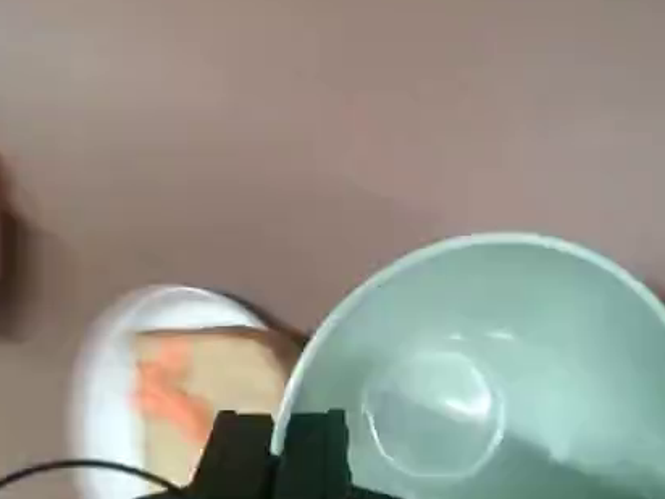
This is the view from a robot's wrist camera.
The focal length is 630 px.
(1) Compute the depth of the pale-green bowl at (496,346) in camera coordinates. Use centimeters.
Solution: 18.0 centimeters
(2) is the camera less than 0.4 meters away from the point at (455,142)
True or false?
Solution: True
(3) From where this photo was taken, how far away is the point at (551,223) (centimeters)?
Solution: 27.0 centimeters
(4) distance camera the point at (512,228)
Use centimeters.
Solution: 27.9 centimeters
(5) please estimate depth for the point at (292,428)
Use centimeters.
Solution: 13.8 centimeters
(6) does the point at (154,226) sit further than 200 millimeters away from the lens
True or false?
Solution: True
